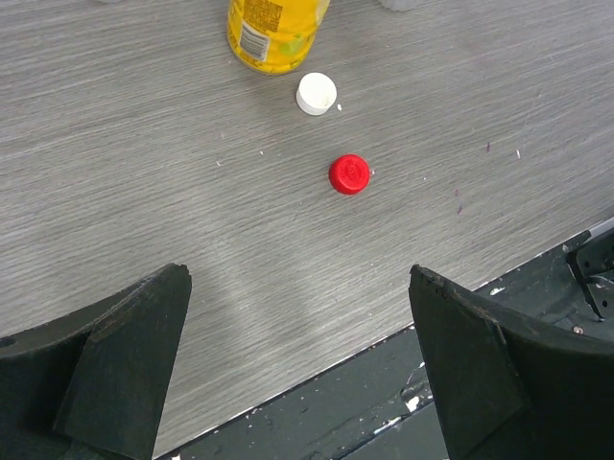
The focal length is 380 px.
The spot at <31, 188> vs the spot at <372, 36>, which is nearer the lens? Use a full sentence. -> Of the two, the spot at <31, 188> and the spot at <372, 36>, the one nearest the camera is the spot at <31, 188>.
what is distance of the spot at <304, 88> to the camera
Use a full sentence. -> The spot at <304, 88> sits 29.7 centimeters from the camera.
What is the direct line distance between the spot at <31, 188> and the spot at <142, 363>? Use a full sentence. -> The direct distance between the spot at <31, 188> and the spot at <142, 363> works out to 20.7 centimeters.
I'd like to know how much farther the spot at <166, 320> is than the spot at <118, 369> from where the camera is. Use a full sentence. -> Along the viewing axis, the spot at <166, 320> lies beyond the spot at <118, 369> by 3.4 centimeters.
